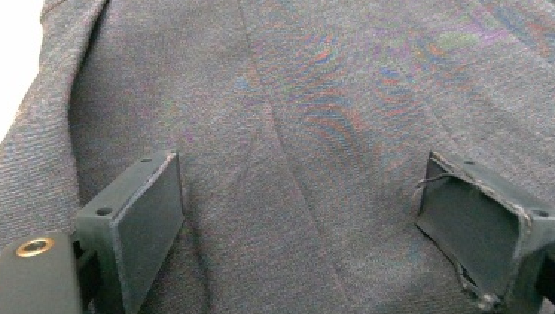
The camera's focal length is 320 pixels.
The distance between the lens and the spot at (219, 98) is 12.6 cm.
Of the spot at (432, 161) and the spot at (542, 279), the one in front from the camera's view is the spot at (542, 279).
The picture puts the spot at (441, 273) at a depth of 8.3 cm.
Taking depth into account, the spot at (441, 273) and the spot at (146, 0) are 16.4 cm apart.
In this image, the depth of the spot at (448, 305) is roughly 8.0 cm.
Out of the spot at (493, 90) and the spot at (146, 0), the one further from the camera is the spot at (146, 0).
The spot at (542, 279) and the spot at (432, 161) are 3.5 cm apart.
The Euclidean distance from the spot at (219, 98) to the spot at (448, 305) measures 10.0 cm.
